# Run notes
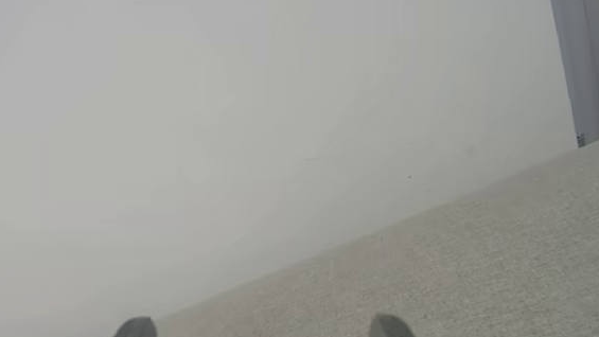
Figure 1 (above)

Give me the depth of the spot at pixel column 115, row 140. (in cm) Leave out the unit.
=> 49.8
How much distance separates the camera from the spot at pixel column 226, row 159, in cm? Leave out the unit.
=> 51.1
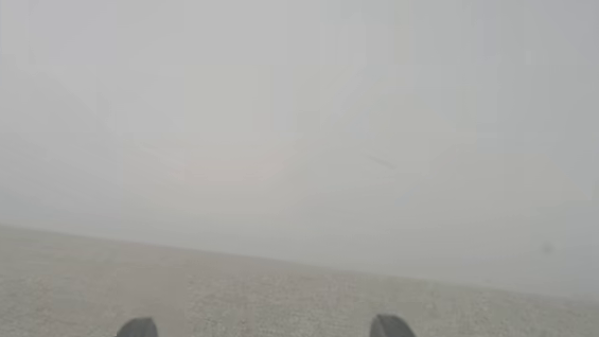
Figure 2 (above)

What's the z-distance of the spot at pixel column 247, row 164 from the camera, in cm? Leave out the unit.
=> 45.0
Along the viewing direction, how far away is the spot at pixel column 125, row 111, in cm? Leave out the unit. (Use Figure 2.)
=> 44.7
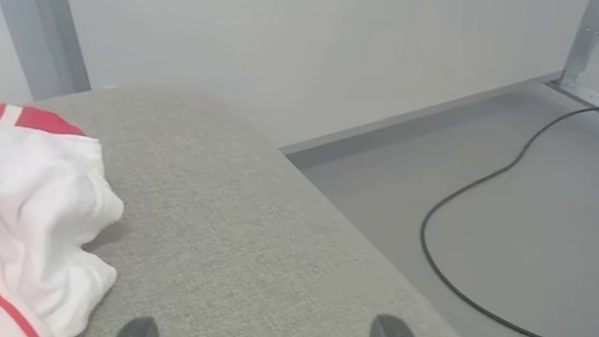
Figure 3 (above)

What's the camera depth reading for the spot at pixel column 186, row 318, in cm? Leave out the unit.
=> 23.1
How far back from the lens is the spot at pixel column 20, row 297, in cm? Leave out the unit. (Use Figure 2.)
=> 29.4
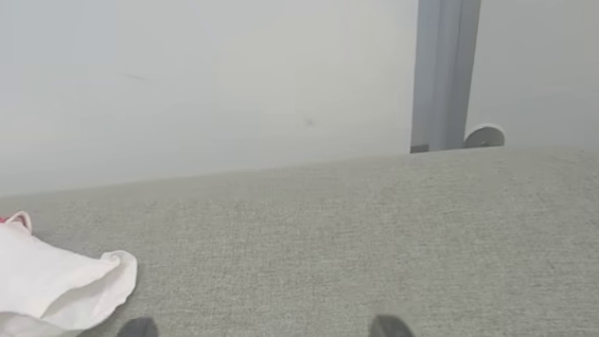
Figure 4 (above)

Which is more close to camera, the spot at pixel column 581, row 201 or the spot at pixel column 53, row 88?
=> spot at pixel column 581, row 201
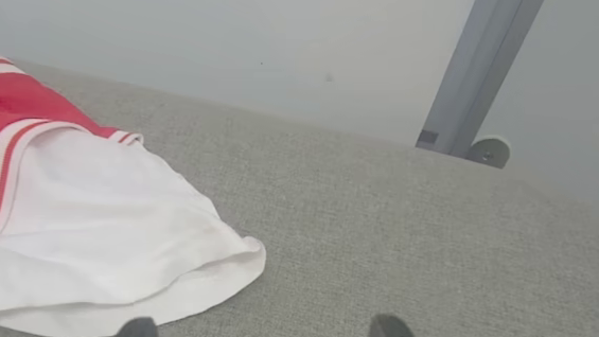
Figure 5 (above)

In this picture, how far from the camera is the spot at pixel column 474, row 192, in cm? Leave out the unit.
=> 32.8
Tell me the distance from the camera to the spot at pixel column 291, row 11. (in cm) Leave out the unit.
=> 43.8
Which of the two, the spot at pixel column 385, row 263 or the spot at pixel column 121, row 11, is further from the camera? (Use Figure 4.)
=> spot at pixel column 121, row 11
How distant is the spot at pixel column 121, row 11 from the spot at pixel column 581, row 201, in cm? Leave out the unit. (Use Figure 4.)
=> 35.0
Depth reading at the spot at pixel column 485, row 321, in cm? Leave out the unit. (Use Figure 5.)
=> 25.1
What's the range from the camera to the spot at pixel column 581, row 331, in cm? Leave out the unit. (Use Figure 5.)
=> 26.5
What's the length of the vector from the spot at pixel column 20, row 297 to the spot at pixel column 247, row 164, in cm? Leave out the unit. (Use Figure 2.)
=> 21.4
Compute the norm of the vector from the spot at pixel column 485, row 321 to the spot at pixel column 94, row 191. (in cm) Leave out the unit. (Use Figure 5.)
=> 19.4
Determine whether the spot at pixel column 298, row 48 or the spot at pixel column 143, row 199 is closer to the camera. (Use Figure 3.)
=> spot at pixel column 143, row 199
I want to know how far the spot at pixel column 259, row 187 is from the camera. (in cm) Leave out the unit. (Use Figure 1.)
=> 52.5
